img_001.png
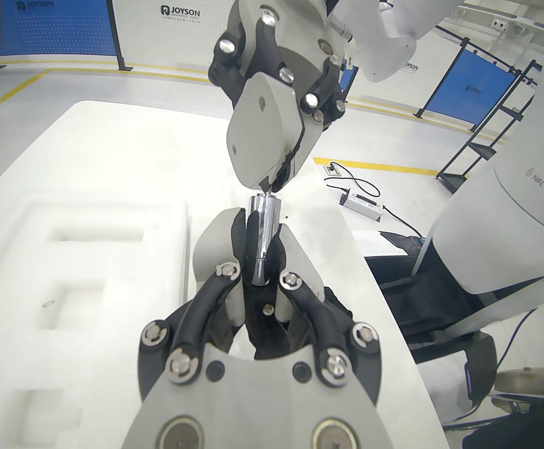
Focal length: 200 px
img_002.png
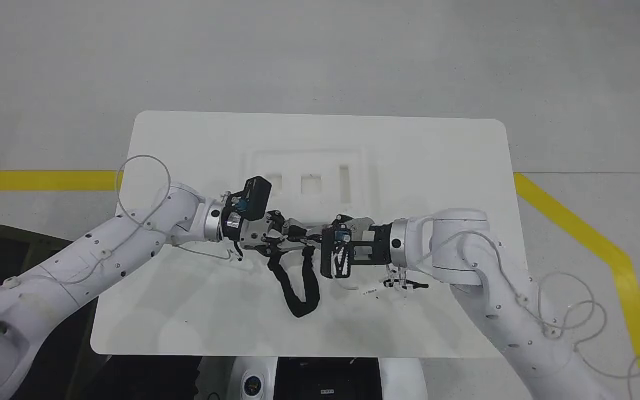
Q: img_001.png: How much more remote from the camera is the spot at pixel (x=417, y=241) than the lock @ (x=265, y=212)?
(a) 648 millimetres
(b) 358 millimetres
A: (a)
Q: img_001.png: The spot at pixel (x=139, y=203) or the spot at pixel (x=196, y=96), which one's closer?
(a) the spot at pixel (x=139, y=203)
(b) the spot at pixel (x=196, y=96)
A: (a)
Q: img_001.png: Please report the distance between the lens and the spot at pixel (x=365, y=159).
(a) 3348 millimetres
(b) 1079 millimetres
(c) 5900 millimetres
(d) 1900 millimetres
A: (d)
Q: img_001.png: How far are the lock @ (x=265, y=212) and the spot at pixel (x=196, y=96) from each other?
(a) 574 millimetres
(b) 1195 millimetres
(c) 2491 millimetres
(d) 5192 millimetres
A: (c)
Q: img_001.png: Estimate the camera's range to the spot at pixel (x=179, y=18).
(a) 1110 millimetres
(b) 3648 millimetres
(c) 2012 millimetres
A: (c)
